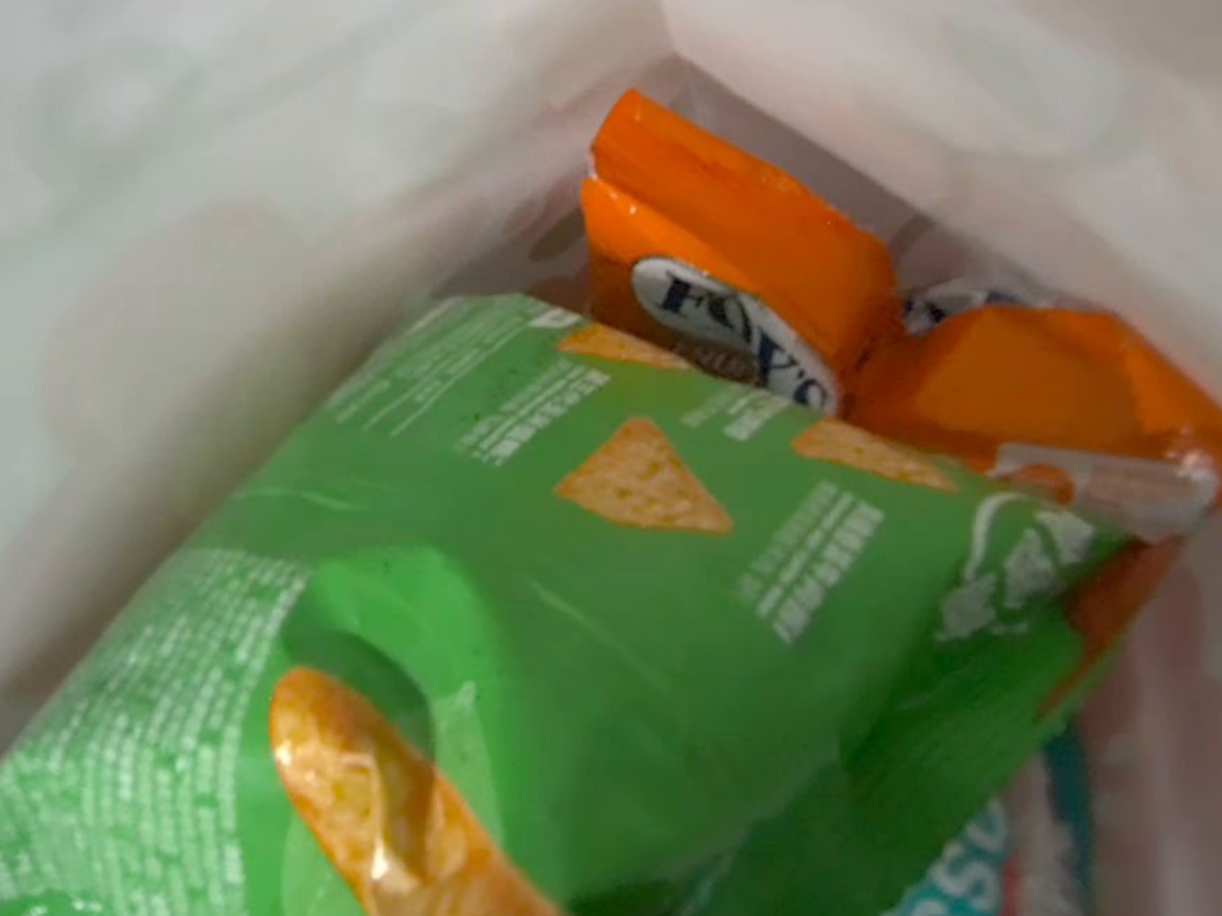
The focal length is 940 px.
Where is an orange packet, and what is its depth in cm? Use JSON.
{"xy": [735, 267], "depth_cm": 13.7}
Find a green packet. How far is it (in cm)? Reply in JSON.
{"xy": [594, 659], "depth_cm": 8.4}
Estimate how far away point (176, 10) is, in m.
0.08
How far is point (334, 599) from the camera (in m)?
0.09
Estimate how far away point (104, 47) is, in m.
0.08
